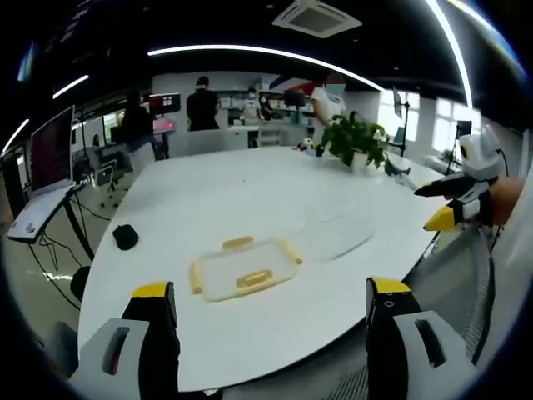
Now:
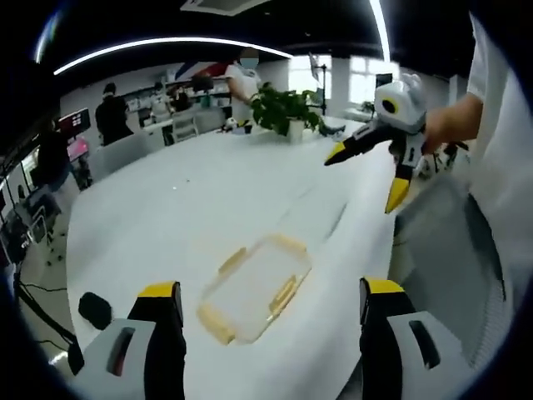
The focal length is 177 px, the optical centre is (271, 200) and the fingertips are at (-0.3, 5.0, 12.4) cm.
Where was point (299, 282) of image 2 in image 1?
[276, 281]
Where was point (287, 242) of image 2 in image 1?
[287, 249]
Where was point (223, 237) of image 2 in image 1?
[244, 227]
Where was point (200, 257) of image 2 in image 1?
[217, 234]
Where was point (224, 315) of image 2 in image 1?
[204, 275]
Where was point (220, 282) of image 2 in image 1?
[218, 255]
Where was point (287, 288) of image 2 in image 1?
[260, 276]
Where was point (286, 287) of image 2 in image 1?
[259, 274]
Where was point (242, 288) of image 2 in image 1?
[232, 265]
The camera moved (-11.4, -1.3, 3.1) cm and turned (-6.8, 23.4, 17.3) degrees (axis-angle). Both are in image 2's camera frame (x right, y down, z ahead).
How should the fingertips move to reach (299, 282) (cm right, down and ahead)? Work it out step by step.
In image 1: (276, 281)
Lens distortion: small
Without the rotation = (276, 281) rotated by (6.8, -23.4, -17.3) degrees = (225, 266)
Disparity in x = 225 - 299 = -74 px
Pixels from centre = 225 - 271 = -46 px
Depth = (focal length * move right - pixels from centre * move ahead) / disparity = (177 * (-11.4) - (-46) * 3.1) / (-74) = (-2017.8 - (-142.6)) / (-74) = -1875.2 / (-74) = 25.3 cm
Right of the camera ~ 4.4 cm
Down from the camera ~ 12.8 cm
From the fingertips = (right, down, depth) - fingertips = (4.4, 12.8, 25.3) - (-0.3, 5.0, 12.4) = (4.7, 7.8, 12.9) cm
Between the fingers? no
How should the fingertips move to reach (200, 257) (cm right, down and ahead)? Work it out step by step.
In image 1: (217, 234)
Lens distortion: too large to triangulate
Estimated depth ~ 29.4 cm
Right of the camera ~ -13.0 cm
Down from the camera ~ 10.5 cm
From the fingertips = (right, down, depth) - fingertips = (-13.0, 10.5, 29.4) - (-0.3, 5.0, 12.4) = (-12.7, 5.5, 17.0) cm
Between the fingers? no
